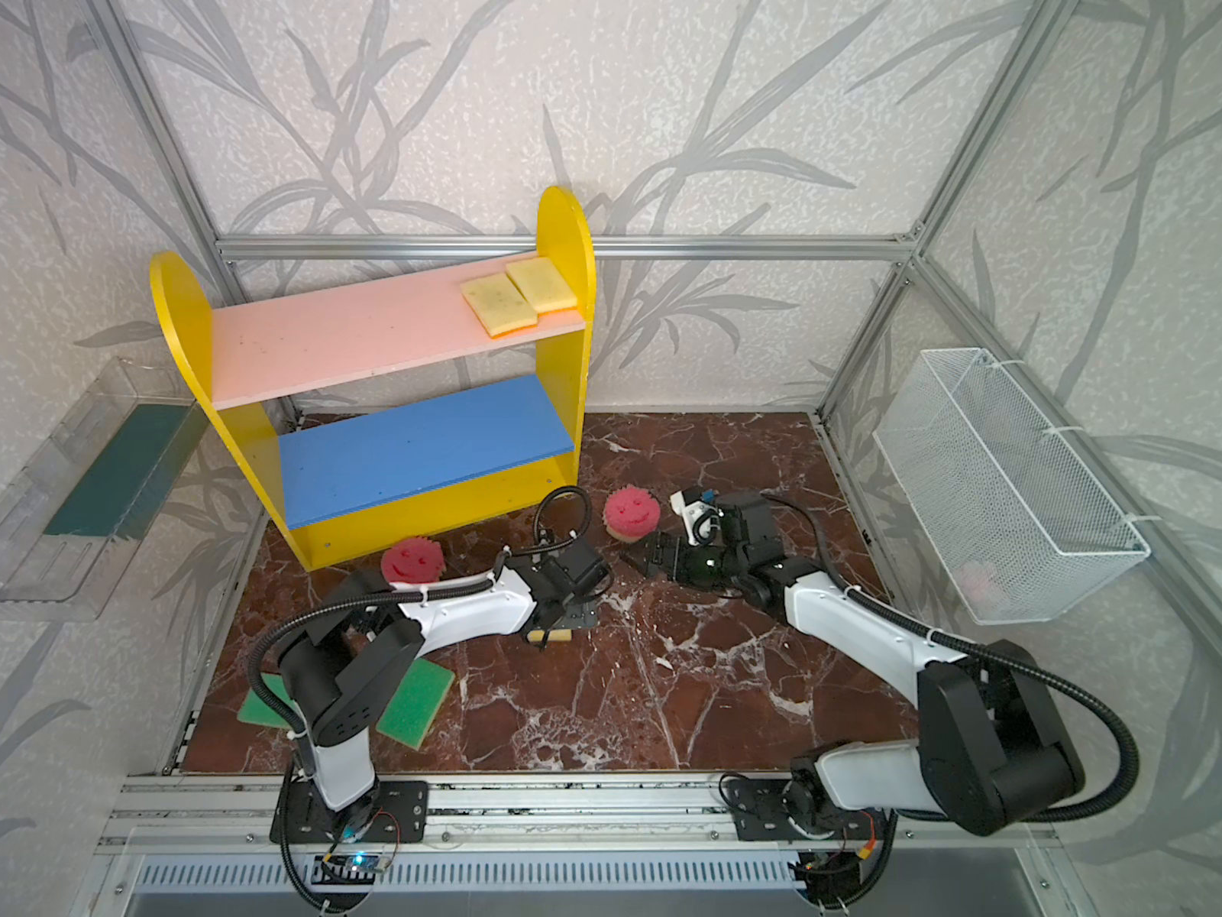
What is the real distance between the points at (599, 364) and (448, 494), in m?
0.453
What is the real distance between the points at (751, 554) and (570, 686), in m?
0.358
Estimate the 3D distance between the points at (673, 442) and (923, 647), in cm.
73.8
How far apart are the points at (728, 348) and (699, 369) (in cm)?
7.4
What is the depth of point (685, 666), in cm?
88.4
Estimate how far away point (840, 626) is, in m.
0.566
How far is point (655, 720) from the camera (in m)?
0.832
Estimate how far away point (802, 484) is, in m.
1.114
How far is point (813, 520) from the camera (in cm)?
73.9
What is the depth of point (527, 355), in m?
1.174
